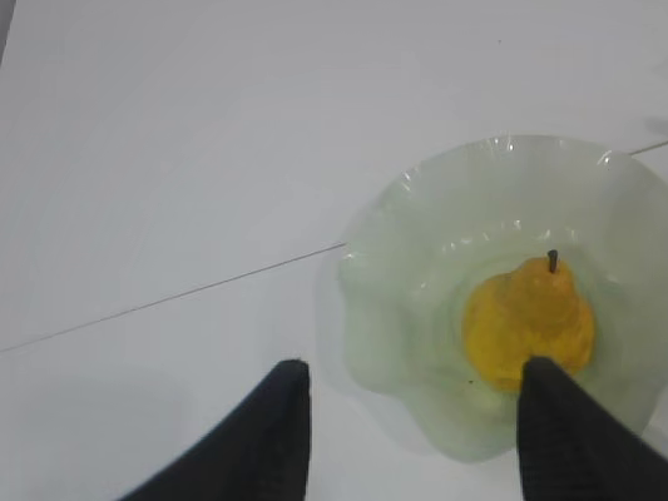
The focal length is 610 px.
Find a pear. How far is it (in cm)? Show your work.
Position in the image: (529, 326)
Edges: (463, 343), (589, 305)
Apparent size = √((589 − 463)² + (343 − 305)²) = 132 px
True size ≈ 7.4 cm
Depth = focal length × true size ÷ apparent size = 610 × 7.4 ÷ 132 = 34.2 cm
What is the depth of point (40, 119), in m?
0.627
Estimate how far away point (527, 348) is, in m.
0.326
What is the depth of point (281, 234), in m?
0.481
